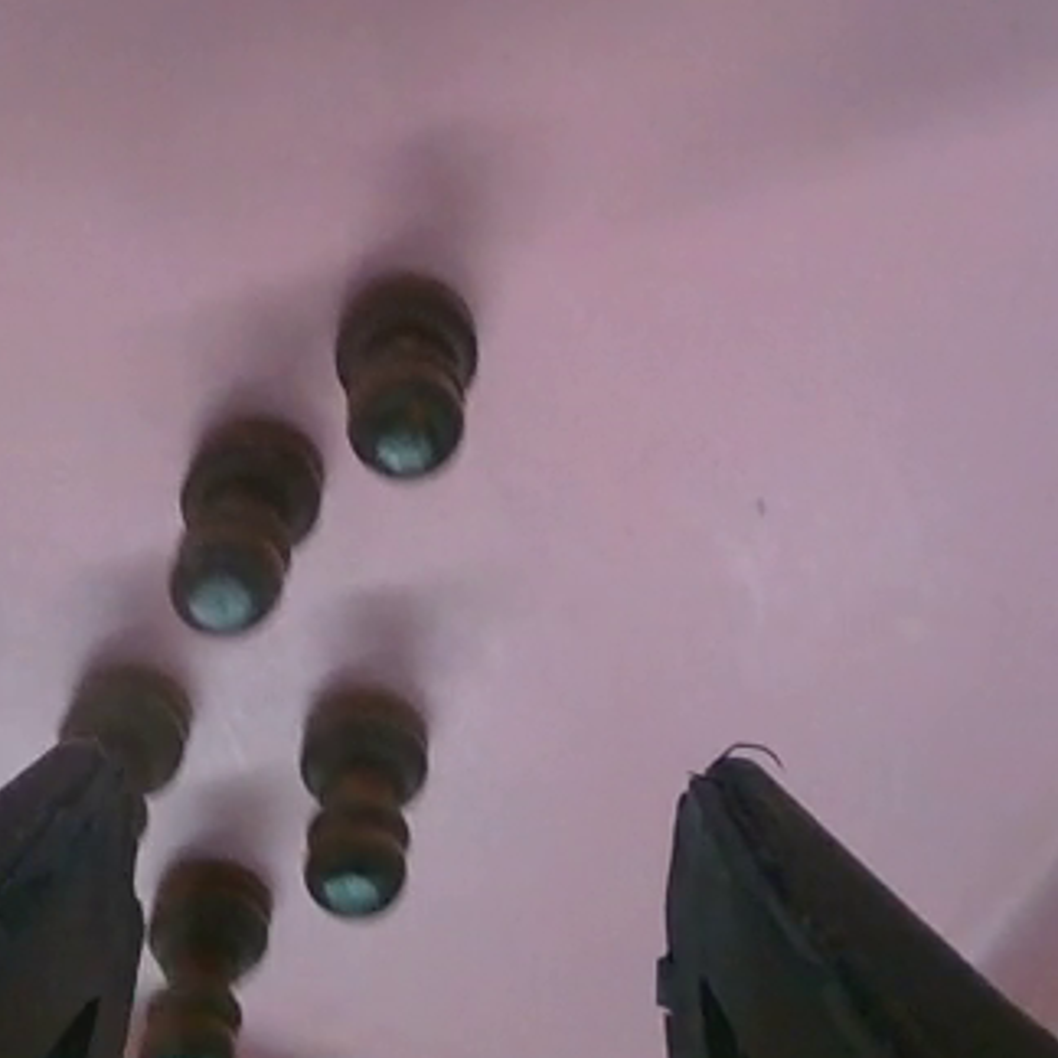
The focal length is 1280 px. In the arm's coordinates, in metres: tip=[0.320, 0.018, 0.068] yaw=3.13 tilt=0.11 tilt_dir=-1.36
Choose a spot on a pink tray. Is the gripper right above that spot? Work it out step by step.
Pink tray: pixel (880, 14)
Spot straight below the gripper: (429, 501)
Error right in the image: about 0.044 m
Error up in the image: about 0.055 m
Image right, in the arm's axes = (cos(yaw), sin(yaw)) = (cos(3.13), sin(3.13)) = (-1.000, 0.012)
Image up, in the arm's axes = (-sin(yaw), cos(yaw)) = (-0.012, -1.000)
Move = error right * image right + error up * image up = 0.044 * (-1.000, 0.012) + 0.055 * (-0.012, -1.000) = (-0.045, -0.054) m
Goal = tip + move = (0.320, 0.018) + (-0.045, -0.054) = (0.275, -0.036) m
Distance to move = sqrt((-0.045)^2 + (-0.054)^2) = 0.070 m
Lined up (within 0.02 m)? 0.070 >= 0.02, so no
